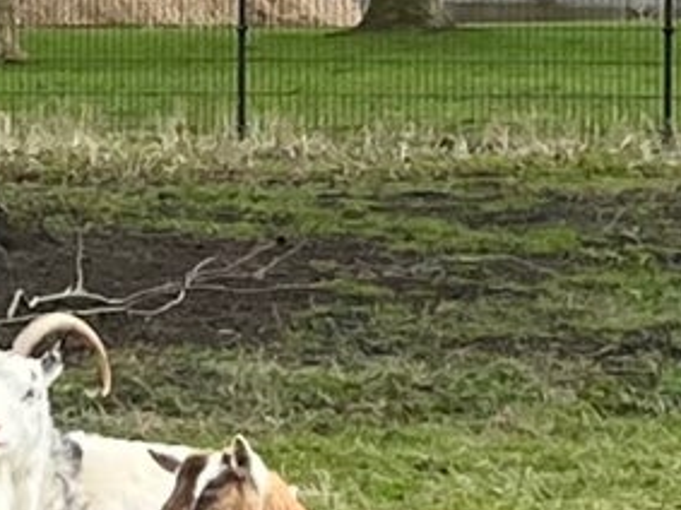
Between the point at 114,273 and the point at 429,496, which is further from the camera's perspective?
the point at 114,273

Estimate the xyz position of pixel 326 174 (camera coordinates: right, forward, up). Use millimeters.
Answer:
(-75, 15900, 420)

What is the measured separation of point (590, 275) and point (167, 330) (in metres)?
2.13

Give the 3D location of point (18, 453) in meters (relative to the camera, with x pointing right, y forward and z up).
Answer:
(-0.60, 5.65, -0.37)

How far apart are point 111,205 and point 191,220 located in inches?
22.6

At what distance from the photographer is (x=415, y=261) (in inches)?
484

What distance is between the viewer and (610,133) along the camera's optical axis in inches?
722

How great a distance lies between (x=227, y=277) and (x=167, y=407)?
258cm

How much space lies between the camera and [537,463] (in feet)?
27.2

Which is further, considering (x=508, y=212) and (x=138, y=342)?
(x=508, y=212)

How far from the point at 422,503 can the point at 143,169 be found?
8.16 metres

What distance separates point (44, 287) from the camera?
36.2ft

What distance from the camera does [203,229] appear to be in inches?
513

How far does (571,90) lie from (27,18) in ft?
26.4

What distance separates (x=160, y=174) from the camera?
15605mm

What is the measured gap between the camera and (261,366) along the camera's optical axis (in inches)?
379

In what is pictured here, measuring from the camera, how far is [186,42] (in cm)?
2662

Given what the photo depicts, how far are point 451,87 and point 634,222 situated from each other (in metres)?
10.2

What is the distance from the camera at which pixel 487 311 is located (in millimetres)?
10872

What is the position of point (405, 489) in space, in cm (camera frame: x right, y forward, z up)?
(17, 790, -61)

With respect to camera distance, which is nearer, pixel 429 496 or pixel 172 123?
pixel 429 496

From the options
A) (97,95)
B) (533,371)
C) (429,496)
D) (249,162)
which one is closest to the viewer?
(429,496)

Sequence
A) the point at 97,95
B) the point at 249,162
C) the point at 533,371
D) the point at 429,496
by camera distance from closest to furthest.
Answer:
1. the point at 429,496
2. the point at 533,371
3. the point at 249,162
4. the point at 97,95
